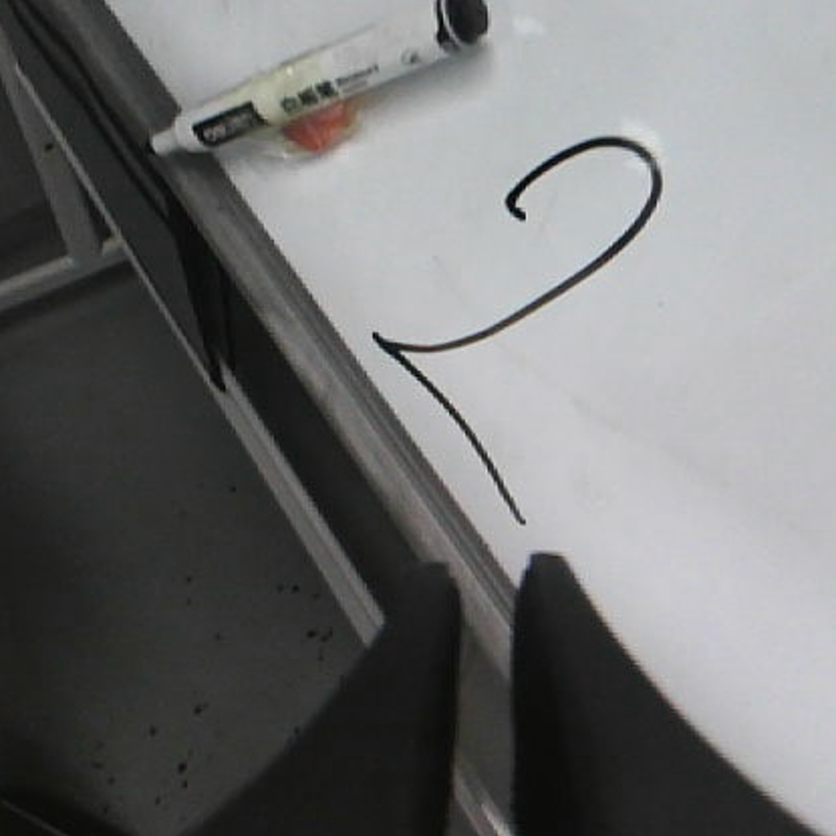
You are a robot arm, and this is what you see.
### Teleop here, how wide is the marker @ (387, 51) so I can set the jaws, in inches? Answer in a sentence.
A grasp on the marker @ (387, 51) requires a jaw opening of about 0.6 in.

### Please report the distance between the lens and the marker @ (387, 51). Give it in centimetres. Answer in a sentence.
The marker @ (387, 51) appears at a camera distance of 27.7 cm.

